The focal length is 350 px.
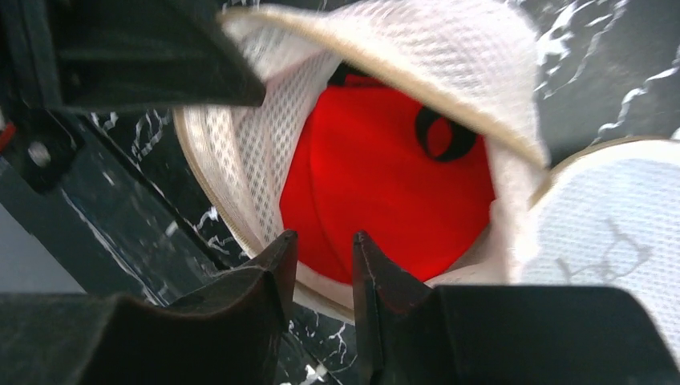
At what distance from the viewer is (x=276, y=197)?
192 millimetres

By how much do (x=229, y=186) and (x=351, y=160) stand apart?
0.239 ft

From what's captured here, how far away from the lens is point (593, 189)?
0.722 ft

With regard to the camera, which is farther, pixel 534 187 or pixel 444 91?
pixel 534 187

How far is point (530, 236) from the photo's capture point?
16.3 cm

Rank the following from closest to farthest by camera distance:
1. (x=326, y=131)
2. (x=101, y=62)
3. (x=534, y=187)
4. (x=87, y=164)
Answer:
(x=101, y=62)
(x=534, y=187)
(x=326, y=131)
(x=87, y=164)

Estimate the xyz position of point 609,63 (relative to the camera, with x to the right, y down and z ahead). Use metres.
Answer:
(0.165, -0.082, 0.212)

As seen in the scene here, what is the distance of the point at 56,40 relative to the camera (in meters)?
0.10

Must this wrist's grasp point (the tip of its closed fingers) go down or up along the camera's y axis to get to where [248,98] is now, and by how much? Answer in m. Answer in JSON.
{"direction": "up", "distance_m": 0.061}

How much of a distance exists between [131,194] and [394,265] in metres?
0.29

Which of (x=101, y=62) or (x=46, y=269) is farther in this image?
(x=46, y=269)

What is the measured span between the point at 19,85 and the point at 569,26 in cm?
27.6

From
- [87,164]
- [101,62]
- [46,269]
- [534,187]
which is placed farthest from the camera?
[46,269]

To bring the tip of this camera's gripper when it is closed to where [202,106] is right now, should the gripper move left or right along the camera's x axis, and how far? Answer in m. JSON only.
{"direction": "left", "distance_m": 0.051}

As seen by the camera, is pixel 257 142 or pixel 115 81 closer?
pixel 115 81

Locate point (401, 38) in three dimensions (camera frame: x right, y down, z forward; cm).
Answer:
(2.3, -6.0, 13.2)

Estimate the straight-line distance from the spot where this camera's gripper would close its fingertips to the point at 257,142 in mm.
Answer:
62

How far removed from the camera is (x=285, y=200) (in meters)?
0.20

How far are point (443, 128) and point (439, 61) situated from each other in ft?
0.26

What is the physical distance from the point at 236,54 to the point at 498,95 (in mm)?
108

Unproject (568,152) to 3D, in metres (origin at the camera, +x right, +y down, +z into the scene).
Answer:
(0.147, -0.028, 0.222)

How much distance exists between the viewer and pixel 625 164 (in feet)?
0.70

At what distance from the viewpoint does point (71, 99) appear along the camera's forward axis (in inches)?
4.78

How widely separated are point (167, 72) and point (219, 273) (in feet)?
0.65

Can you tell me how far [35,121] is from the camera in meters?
0.31

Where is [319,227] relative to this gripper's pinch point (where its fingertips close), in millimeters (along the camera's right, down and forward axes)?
(-4, 0, 48)

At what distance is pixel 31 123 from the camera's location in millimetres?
314
